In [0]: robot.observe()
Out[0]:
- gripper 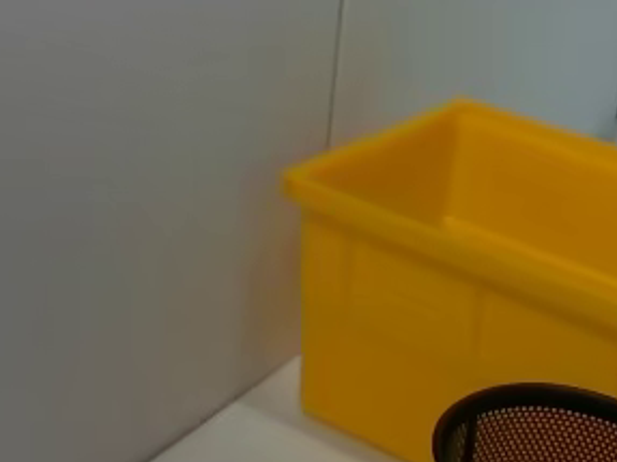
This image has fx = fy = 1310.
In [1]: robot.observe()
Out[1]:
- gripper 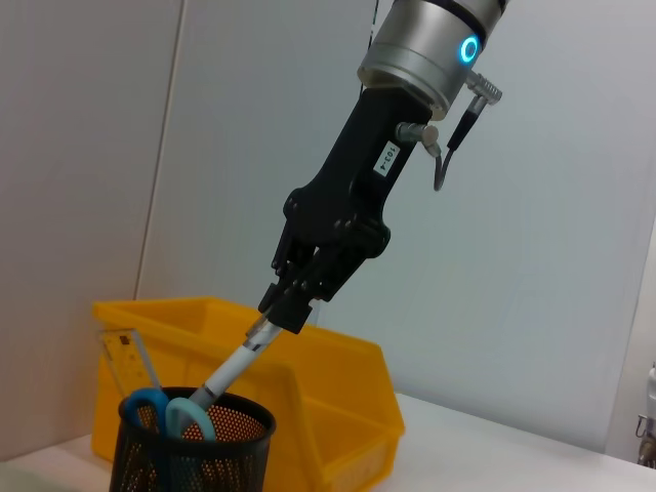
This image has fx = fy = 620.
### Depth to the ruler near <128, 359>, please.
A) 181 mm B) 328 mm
B

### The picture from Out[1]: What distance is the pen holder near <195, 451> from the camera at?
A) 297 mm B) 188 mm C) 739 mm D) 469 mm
A

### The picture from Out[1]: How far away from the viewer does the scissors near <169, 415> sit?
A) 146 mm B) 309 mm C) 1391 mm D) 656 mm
B

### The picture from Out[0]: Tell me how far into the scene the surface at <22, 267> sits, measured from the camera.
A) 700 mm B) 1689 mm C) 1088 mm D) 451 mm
D

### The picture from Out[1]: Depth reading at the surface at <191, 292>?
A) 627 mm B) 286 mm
A

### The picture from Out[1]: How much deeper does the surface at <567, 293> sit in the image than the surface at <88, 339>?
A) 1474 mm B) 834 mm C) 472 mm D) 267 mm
D

